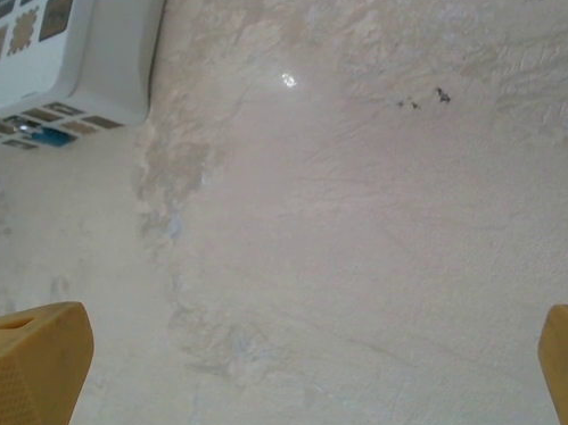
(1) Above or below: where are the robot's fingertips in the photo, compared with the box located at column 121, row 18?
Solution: below
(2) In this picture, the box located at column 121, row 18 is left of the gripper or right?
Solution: left
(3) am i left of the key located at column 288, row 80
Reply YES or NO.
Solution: NO
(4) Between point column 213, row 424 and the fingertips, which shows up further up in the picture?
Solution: the fingertips
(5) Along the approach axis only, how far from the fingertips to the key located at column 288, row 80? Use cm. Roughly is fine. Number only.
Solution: 24
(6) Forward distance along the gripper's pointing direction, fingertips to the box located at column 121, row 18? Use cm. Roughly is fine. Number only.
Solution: 32
